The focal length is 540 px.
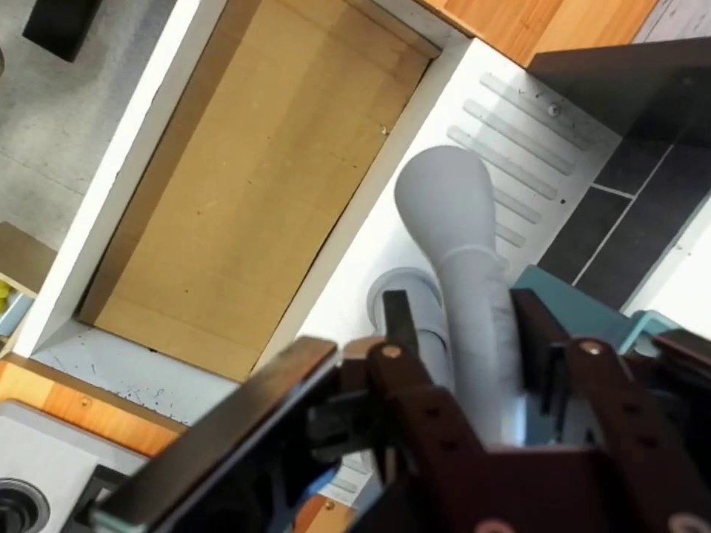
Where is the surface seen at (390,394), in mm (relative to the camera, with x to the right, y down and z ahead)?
(7, 25, 105)

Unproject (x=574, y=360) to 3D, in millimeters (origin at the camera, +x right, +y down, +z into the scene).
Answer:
(48, 21, 118)

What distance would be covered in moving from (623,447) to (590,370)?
27 mm

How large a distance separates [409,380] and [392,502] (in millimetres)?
32

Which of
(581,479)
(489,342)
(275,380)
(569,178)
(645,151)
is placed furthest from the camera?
(569,178)

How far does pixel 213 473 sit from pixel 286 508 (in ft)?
0.058

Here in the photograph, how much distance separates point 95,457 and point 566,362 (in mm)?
353

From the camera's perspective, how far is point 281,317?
0.465 meters

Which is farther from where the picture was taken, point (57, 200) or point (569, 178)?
point (57, 200)

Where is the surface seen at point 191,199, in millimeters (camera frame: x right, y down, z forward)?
(-127, -52, 425)

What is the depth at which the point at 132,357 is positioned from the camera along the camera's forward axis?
1.444 feet

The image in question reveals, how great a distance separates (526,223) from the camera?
355 mm

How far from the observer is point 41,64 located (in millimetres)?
818

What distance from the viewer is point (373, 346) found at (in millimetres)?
131

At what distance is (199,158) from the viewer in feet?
1.361

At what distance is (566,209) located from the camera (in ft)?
1.156

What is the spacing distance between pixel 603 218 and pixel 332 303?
0.574 feet

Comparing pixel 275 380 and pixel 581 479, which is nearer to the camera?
pixel 581 479

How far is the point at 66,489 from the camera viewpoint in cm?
37.5

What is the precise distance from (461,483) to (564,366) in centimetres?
5.2

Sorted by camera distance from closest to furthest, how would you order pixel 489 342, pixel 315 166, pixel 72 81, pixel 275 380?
1. pixel 275 380
2. pixel 489 342
3. pixel 315 166
4. pixel 72 81

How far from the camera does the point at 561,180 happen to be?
34.7cm

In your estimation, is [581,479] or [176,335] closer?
[581,479]
